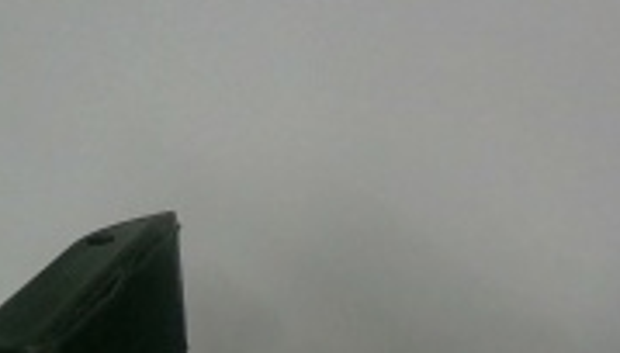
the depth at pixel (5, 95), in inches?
7.1

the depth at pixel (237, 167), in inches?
6.5

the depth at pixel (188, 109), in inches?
6.9

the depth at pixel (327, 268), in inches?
5.9

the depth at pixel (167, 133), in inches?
6.8

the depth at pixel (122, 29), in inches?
7.6

